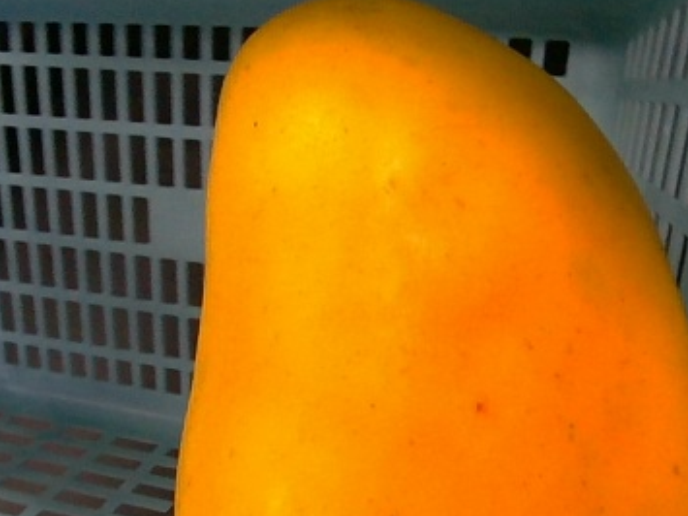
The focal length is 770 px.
If I drew a straight line from pixel (88, 421) to the mango located at (442, 433), how long would it be? A rough figure will do.
Answer: 339 millimetres
From where the camera sits, does the mango located at (442, 433) lie nearer than pixel (92, 324)? Write 1 for yes and 0 for no.
Answer: 1
Is it more than 100 millimetres from the camera to pixel (628, 47)? Write 1 for yes and 0 for no.
Answer: 1
Camera distance of pixel (361, 70)? A rough figure will do.
Answer: 74 millimetres
How far from the camera would you say pixel (299, 326) is? A rough figure will do.
Answer: 70 millimetres
Pixel (88, 421) vs pixel (299, 290): how much deeper into the scene is the first? A rough figure will do.
Answer: 300 millimetres
please estimate depth for pixel (632, 416)
A rough figure will do.
Answer: 69 millimetres
